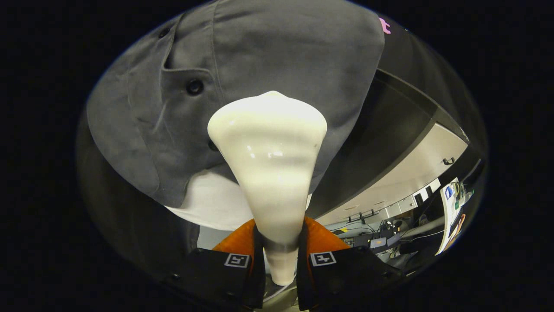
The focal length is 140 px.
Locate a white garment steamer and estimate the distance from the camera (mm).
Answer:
[269, 164], 111 mm

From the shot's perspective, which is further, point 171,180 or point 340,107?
point 171,180

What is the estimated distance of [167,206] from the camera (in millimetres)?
199

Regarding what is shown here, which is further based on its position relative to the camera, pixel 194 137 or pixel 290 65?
pixel 194 137

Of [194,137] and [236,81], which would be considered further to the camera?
[194,137]

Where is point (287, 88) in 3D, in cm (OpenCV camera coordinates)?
(0.5, -7.0, 10.3)

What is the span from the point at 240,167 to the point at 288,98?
0.08 meters

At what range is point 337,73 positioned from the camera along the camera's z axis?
3.64 inches

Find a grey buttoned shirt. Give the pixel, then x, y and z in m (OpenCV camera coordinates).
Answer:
(259, 56), at (-0.016, -0.093, 0.079)

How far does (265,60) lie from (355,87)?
8.5cm

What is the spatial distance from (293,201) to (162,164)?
17.1cm

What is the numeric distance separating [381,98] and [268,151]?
0.13 metres

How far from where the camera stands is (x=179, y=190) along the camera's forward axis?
18.0 cm

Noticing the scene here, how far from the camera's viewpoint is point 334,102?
0.11 m

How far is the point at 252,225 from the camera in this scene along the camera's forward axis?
0.12 m

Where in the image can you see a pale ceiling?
(415,173)

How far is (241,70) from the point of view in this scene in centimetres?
8.7

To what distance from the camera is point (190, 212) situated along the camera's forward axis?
22.2 centimetres

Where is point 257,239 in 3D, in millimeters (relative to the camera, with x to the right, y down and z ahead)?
(-19, 71, 96)

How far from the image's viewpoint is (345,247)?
0.08 m
